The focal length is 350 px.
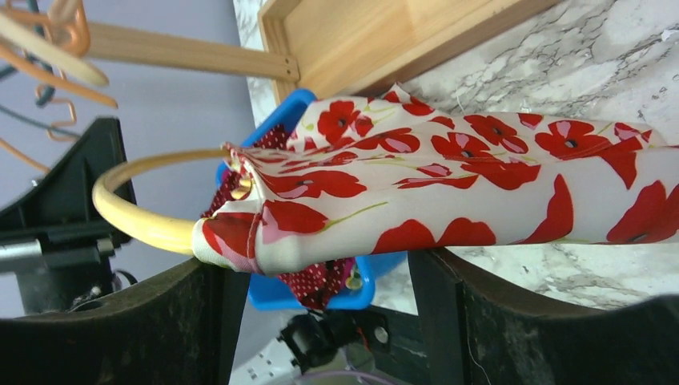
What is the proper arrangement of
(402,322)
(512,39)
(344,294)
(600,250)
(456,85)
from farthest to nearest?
(402,322) → (344,294) → (456,85) → (512,39) → (600,250)

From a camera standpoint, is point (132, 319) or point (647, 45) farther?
point (647, 45)

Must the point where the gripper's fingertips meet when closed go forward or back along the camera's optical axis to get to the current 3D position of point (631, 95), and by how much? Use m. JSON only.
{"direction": "forward", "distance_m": 0.163}

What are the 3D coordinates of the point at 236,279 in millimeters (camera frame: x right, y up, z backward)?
(-37, -30, -122)

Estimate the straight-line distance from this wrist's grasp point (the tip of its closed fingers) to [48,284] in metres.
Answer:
0.227

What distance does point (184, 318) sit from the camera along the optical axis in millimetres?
84

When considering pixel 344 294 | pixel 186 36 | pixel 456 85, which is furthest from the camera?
pixel 186 36

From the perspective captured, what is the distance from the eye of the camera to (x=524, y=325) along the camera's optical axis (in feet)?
0.172

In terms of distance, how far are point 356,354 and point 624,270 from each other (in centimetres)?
48.7

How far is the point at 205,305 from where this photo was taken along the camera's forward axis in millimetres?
96

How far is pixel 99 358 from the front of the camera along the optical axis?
0.056m

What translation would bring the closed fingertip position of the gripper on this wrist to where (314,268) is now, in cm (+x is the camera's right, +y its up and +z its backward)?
(-3.2, -8.3, -33.1)

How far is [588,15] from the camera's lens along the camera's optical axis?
326 millimetres

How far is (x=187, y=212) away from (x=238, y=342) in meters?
0.332

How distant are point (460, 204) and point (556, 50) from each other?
1.055 feet

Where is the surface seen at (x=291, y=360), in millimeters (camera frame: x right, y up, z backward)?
(-79, -266, -555)

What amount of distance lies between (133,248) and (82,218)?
1.619 feet

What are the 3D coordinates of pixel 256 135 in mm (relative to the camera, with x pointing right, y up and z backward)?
(-139, 96, -572)

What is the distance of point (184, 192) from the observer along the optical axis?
0.760 meters

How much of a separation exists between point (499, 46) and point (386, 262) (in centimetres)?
29.9

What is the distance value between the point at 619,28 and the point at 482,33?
12.1 centimetres

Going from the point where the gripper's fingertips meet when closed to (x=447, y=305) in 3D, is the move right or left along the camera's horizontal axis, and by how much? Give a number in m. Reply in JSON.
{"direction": "right", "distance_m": 0.033}

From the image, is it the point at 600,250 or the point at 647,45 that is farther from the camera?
the point at 600,250

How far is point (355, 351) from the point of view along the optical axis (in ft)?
2.241

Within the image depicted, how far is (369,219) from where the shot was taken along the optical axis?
0.380ft

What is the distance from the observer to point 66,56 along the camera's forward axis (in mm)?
162
